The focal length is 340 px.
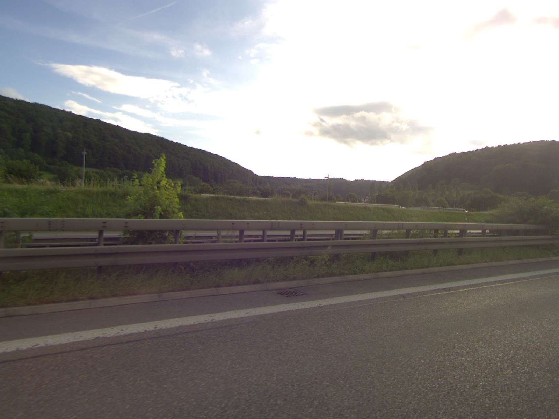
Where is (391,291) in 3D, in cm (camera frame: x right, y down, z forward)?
(215, 152, 670)

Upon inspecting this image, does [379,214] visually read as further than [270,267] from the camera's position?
Yes

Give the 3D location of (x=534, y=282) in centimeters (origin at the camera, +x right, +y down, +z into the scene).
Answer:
(579, 161, 810)

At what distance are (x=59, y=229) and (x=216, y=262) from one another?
9.57 ft

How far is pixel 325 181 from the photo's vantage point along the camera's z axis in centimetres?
4810

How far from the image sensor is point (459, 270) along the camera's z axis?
938 cm

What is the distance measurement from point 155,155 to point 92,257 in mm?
2504

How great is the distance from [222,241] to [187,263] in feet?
3.18

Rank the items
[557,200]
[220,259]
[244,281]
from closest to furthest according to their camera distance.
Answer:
[244,281] → [220,259] → [557,200]

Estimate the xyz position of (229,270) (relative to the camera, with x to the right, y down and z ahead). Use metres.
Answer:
(-0.99, 1.16, 6.73)

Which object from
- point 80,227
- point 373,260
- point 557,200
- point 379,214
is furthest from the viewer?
point 379,214

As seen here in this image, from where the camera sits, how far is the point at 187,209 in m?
27.7

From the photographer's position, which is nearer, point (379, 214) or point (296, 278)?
point (296, 278)

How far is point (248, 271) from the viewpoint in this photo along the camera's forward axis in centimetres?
679

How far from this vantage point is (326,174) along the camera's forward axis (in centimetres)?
4809

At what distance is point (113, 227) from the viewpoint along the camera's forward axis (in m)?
5.60

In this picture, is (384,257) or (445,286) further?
(384,257)

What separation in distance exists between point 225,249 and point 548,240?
546 inches

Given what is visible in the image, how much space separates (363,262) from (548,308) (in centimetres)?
352

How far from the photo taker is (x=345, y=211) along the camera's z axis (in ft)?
124

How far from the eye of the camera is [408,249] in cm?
1033

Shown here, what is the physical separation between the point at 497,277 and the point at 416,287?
2930mm

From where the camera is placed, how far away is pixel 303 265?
7.69 meters
